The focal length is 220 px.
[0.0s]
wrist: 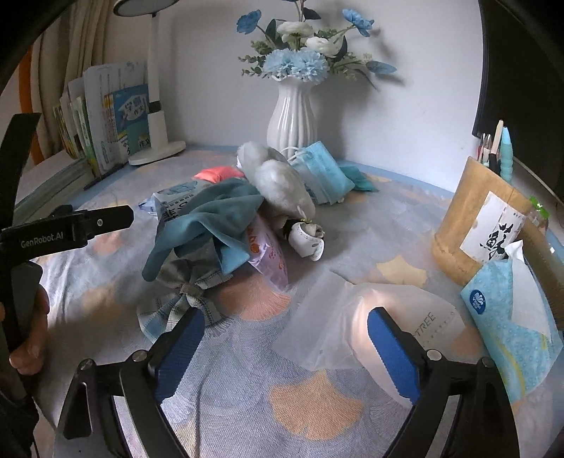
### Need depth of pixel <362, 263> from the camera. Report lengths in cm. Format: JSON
{"result_cm": 20.1}

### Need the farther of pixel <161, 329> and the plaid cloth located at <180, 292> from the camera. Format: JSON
{"result": "plaid cloth located at <180, 292>"}

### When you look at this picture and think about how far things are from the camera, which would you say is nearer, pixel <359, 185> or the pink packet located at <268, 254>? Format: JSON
{"result": "pink packet located at <268, 254>"}

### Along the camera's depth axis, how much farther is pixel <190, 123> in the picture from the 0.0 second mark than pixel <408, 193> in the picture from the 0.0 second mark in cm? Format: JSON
{"result_cm": 14.5}

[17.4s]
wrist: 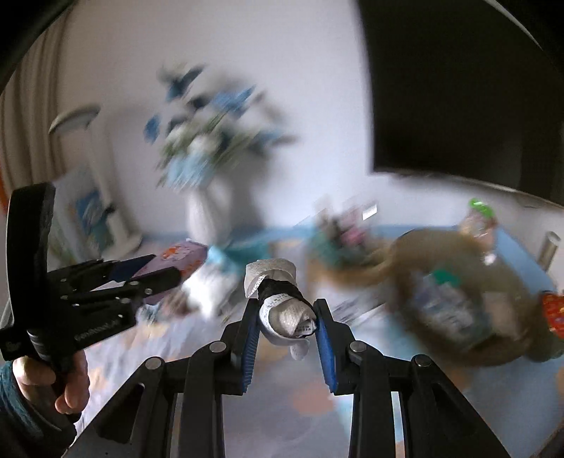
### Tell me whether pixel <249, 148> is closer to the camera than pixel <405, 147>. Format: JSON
{"result": false}

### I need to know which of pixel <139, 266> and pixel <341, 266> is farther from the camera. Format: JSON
{"result": "pixel <341, 266>"}

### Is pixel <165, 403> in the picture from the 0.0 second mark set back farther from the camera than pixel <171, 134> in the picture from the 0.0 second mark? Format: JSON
{"result": false}

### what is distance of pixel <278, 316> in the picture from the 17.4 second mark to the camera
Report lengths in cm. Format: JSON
{"result_cm": 10.2}

